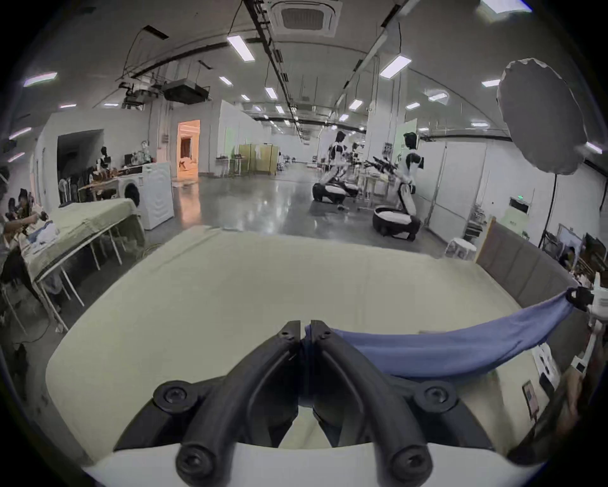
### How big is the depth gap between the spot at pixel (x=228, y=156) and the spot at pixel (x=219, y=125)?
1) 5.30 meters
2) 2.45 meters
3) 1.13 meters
3

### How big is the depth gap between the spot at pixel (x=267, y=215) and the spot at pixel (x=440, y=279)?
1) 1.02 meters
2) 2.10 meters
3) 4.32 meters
2

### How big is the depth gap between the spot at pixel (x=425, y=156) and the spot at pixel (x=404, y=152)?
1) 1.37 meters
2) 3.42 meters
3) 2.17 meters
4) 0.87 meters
4

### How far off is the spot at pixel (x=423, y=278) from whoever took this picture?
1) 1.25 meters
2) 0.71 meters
2

